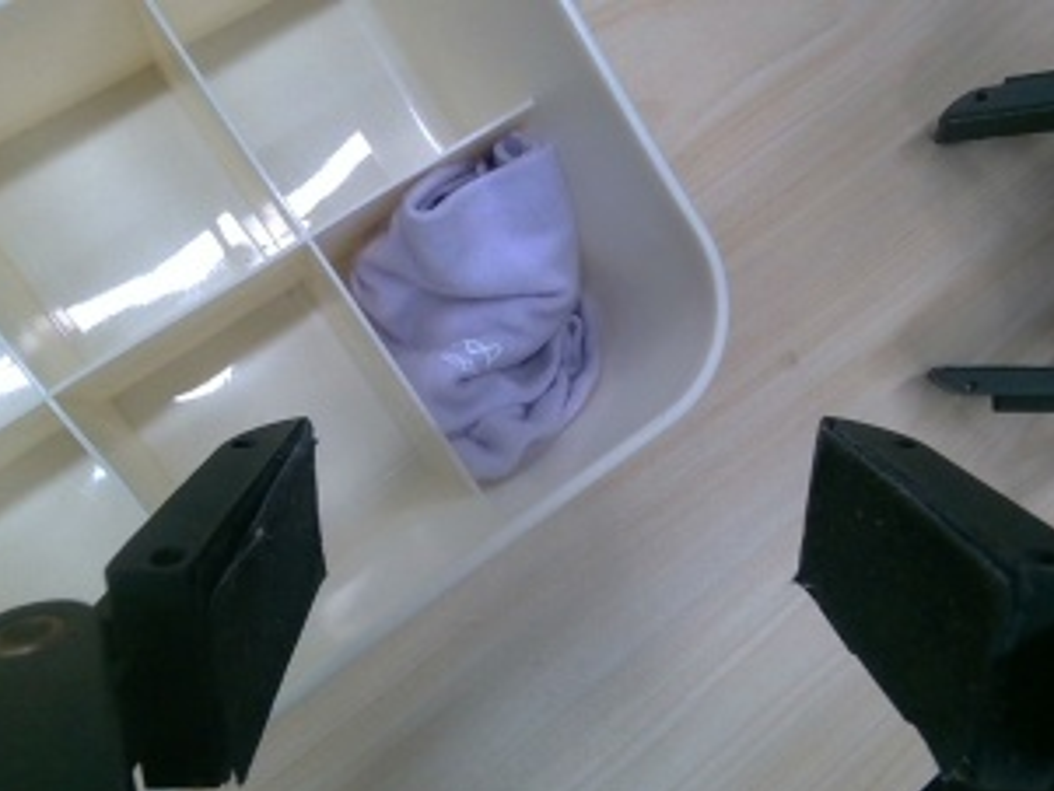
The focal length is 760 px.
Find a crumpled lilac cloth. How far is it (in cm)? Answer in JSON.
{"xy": [498, 344], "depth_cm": 17.2}
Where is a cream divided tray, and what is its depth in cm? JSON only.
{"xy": [691, 306], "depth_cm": 15.1}
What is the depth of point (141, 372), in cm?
17.5
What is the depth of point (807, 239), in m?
0.24
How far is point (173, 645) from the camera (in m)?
0.07
